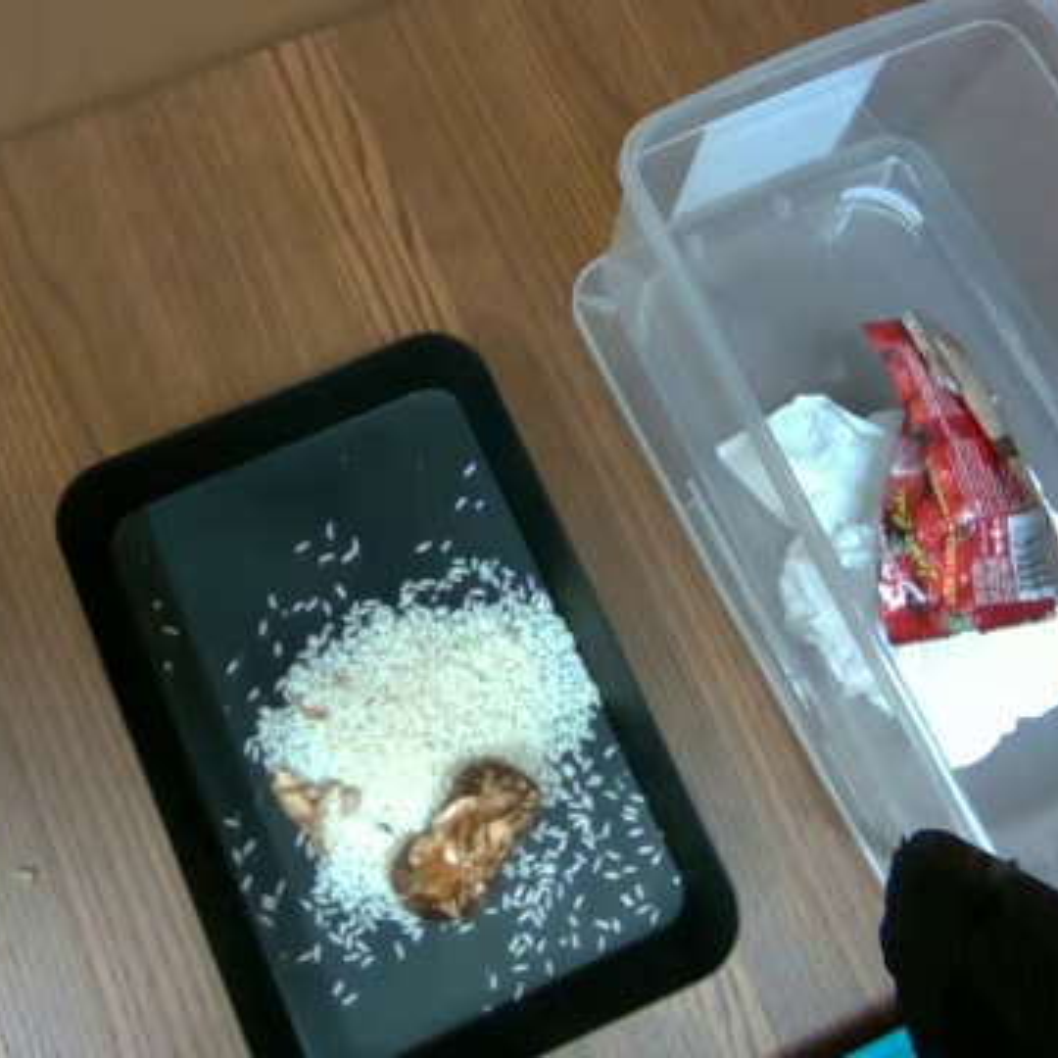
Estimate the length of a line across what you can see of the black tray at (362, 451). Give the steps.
Physical span ≈ 20.0 cm
Edges: (165, 820), (612, 640)
Span in pixels = √((612 − 165)² + (820 − 640)²) = 482 px
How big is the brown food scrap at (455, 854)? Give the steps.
Physical span ≈ 6.8 cm
Edges: (420, 912), (510, 767)
Span in pixels = √((510 − 420)² + (912 − 767)²) = 171 px
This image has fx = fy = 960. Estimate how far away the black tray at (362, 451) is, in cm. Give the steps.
Distance = focal length × physical span / span in pixels = 960 × 20.0 / 482 = 39.8 cm
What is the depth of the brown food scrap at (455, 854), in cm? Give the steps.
Distance = focal length × physical span / span in pixels = 960 × 6.8 / 171 = 38.2 cm
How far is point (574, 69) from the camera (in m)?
0.467
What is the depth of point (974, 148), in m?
0.421
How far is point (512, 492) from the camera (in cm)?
41.9
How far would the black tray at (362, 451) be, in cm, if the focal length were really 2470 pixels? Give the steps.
Distance = focal length × physical span / span in pixels = 2470 × 20.0 / 482 = 102.5 cm
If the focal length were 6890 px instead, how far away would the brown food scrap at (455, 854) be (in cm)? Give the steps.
Distance = focal length × physical span / span in pixels = 6890 × 6.8 / 171 = 274.0 cm
